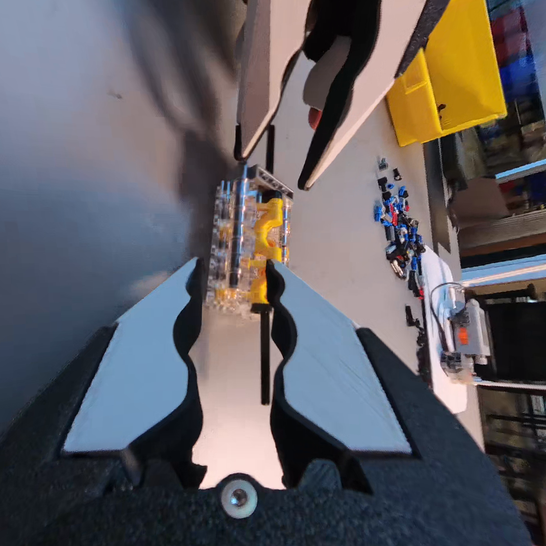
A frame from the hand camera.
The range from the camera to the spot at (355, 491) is 6.1 centimeters.
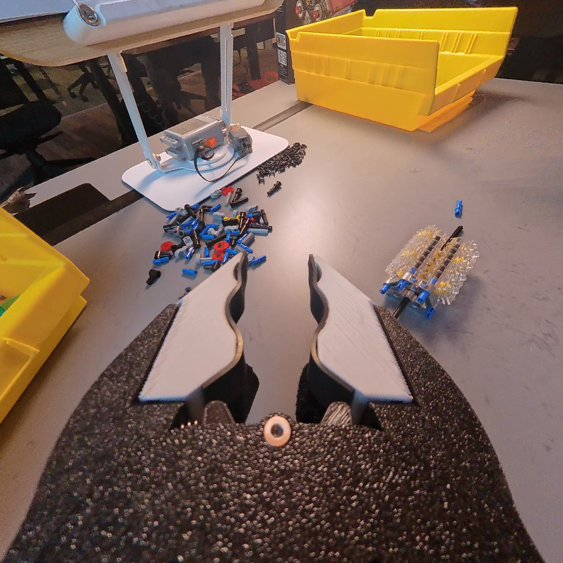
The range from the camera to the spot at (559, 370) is 15.6 centimeters.
